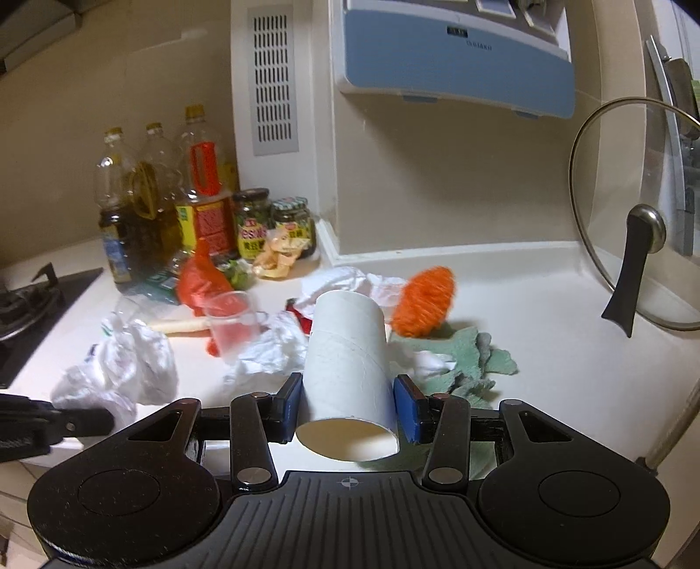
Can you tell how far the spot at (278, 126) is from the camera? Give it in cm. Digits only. 51.3
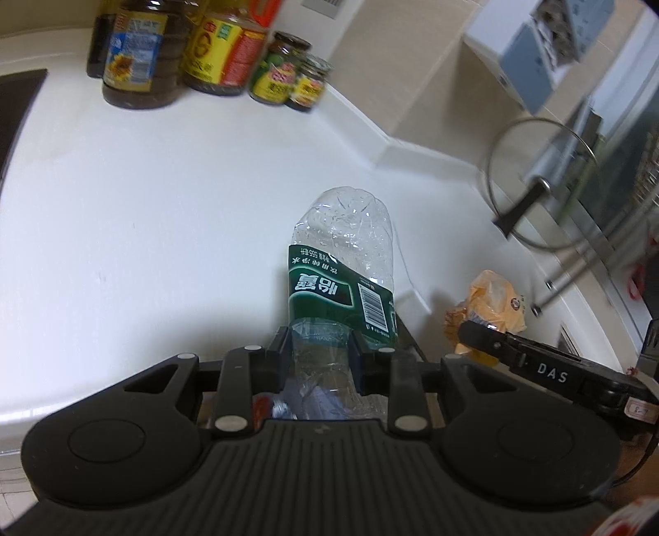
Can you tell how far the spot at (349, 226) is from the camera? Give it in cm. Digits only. 20.7
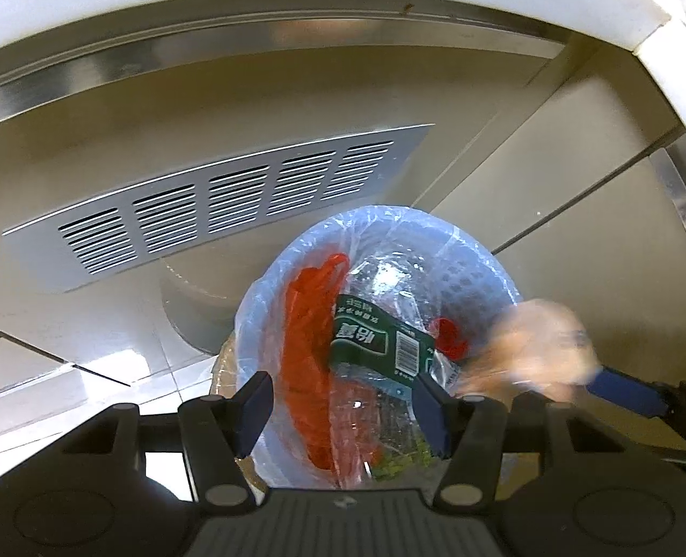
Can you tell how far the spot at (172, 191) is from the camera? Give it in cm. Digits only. 18.9
